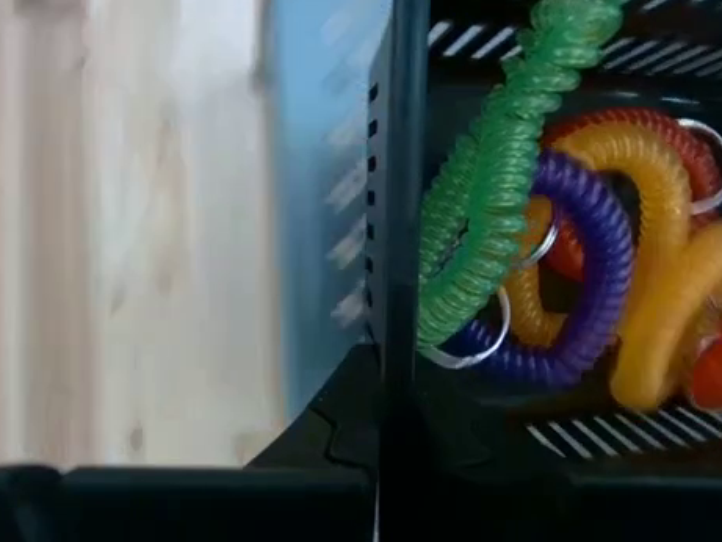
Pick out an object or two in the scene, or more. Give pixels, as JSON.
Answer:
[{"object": "black bin", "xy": [581, 450]}]

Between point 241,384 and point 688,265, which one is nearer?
point 688,265

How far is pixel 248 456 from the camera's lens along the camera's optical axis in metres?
0.28

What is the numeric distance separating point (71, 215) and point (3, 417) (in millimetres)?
113

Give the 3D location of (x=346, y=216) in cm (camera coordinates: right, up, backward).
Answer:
(-0.4, 1.6, -14.8)

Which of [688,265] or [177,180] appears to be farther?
[177,180]

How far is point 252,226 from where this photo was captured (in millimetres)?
294

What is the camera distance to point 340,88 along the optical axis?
151mm

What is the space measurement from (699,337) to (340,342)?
0.10 metres

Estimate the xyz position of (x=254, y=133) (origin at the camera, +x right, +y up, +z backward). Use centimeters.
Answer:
(-6.3, 8.1, -29.8)

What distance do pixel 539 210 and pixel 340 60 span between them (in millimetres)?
72

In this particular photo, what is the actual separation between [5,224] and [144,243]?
7.3cm

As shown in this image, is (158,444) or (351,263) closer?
(351,263)

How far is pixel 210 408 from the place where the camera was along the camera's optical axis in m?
0.28

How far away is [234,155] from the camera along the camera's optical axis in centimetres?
29.4

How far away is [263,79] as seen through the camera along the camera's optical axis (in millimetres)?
301

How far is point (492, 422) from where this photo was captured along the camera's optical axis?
2.78 inches

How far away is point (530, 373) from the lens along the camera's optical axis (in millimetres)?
142
